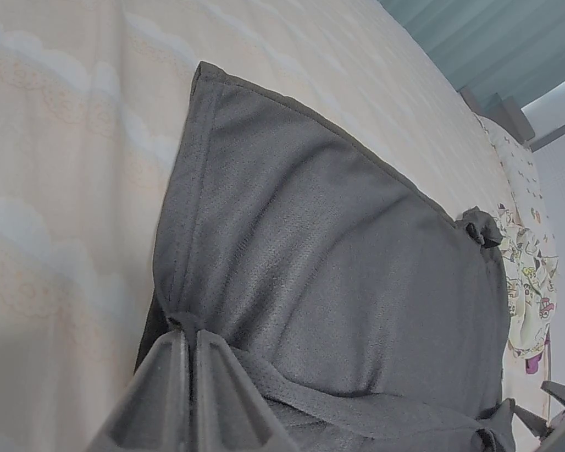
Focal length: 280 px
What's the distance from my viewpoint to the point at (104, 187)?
Estimated at 9.9 cm.
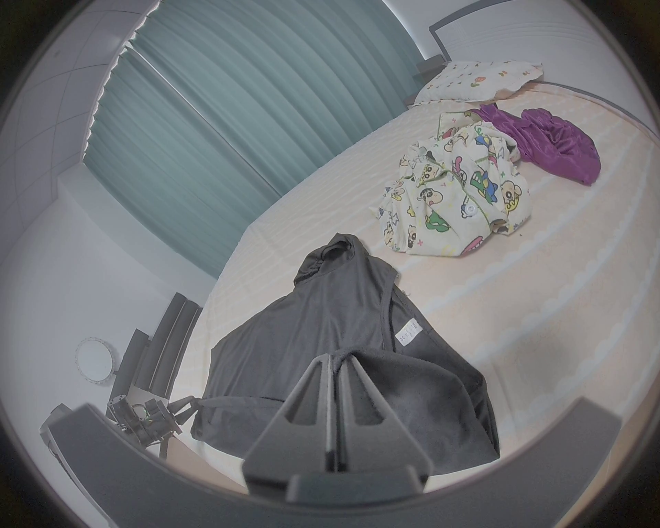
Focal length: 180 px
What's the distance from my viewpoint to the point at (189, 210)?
Estimated at 163.7 cm.
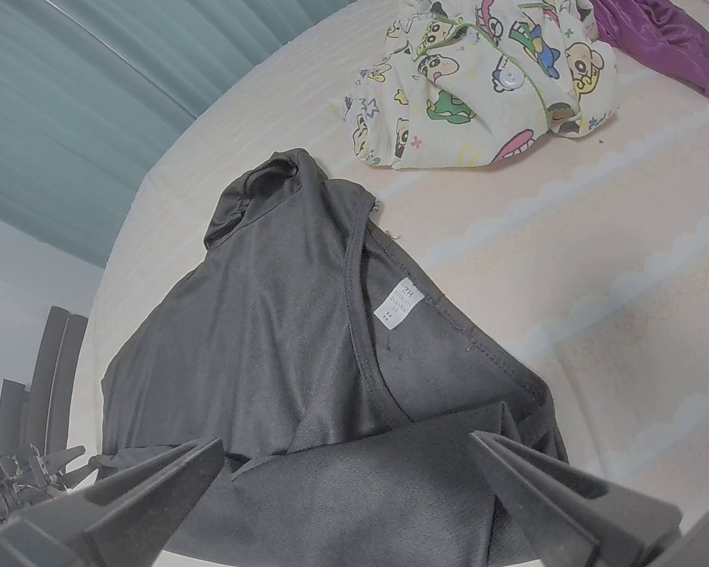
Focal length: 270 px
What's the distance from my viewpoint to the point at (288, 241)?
Estimated at 23.6 cm.
